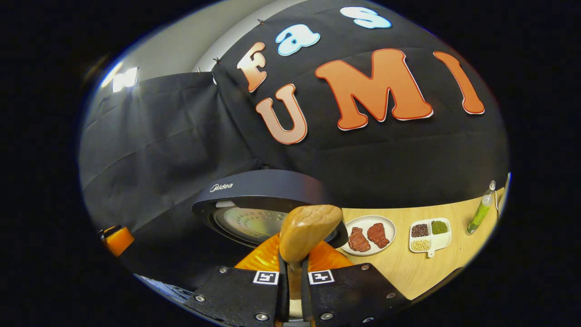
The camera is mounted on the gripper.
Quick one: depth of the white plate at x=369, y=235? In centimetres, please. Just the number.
38.9

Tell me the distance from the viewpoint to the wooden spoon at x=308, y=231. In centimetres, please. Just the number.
7.8

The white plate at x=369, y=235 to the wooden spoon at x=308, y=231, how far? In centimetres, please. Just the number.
45.5

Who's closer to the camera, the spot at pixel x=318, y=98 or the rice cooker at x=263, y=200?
rice cooker at x=263, y=200

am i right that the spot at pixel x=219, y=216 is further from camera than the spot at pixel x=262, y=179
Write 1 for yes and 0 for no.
1

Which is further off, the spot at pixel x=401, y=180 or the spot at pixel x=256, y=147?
spot at pixel x=256, y=147

